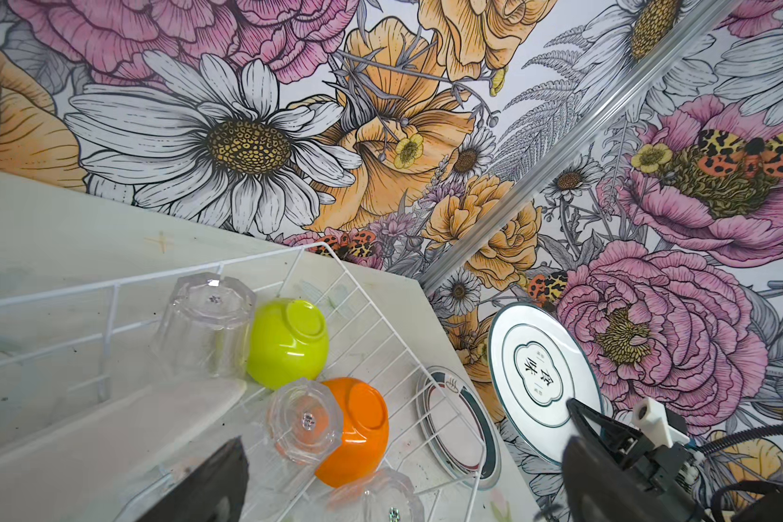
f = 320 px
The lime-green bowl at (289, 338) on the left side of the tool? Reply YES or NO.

YES

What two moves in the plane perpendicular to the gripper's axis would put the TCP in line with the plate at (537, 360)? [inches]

6.6 right, 7.1 down

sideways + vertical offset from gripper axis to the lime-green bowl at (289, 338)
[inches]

4.9 left, 5.0 down

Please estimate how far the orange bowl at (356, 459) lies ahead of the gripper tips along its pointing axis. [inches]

6.1

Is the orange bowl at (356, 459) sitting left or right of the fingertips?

left

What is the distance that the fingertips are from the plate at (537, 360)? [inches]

13.8

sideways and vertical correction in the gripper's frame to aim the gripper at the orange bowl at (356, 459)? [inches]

1.9 left, 8.6 down

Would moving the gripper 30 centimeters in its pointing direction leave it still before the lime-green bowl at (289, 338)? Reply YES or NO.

NO

